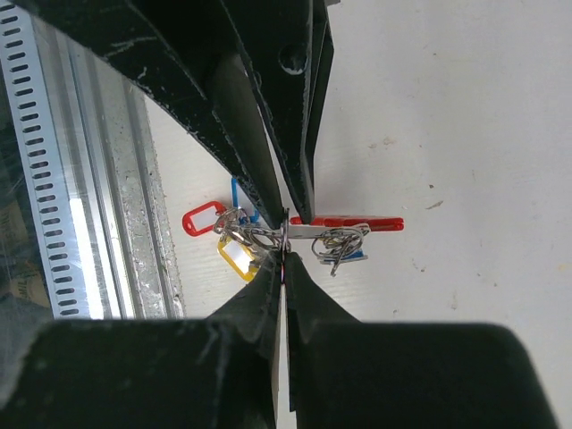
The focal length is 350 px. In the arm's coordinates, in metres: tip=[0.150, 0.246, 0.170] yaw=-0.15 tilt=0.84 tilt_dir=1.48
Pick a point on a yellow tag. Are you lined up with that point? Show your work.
Yellow tag: pixel (239, 256)
Where the gripper would land if lowered vertically: (297, 229)
Gap right in the image ≈ -0.051 m
Gap up in the image ≈ -0.024 m
Image right, in the arm's axes = (cos(yaw), sin(yaw)) = (cos(-0.15), sin(-0.15)) = (0.989, -0.149)
Image up, in the arm's axes = (-sin(yaw), cos(yaw)) = (0.149, 0.989)
Move = gap right × image right + gap up × image up = -0.051 × (0.989, -0.149) + (-0.024) × (0.149, 0.989) = (-0.054, -0.016) m
New position = tip + move = (0.150, 0.246) + (-0.054, -0.016) = (0.096, 0.230) m
Length of the move = √((-0.054)² + (-0.016)²) = 0.056 m
Lined up (within 0.02 m)? 0.056 ≥ 0.02, so no
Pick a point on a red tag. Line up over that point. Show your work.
Red tag: pixel (199, 221)
Where the gripper would land if lowered vertically: (297, 229)
Gap right in the image ≈ -0.086 m
Gap up in the image ≈ 0.007 m
Image right, in the arm's axes = (cos(yaw), sin(yaw)) = (cos(-0.15), sin(-0.15)) = (0.989, -0.149)
Image up, in the arm's axes = (-sin(yaw), cos(yaw)) = (0.149, 0.989)
Move = gap right × image right + gap up × image up = -0.086 × (0.989, -0.149) + 0.007 × (0.149, 0.989) = (-0.084, 0.020) m
New position = tip + move = (0.150, 0.246) + (-0.084, 0.020) = (0.066, 0.266) m
Length of the move = √((-0.084)² + 0.020²) = 0.086 m
Lined up already (within 0.02 m)? 0.086 ≥ 0.02, so no
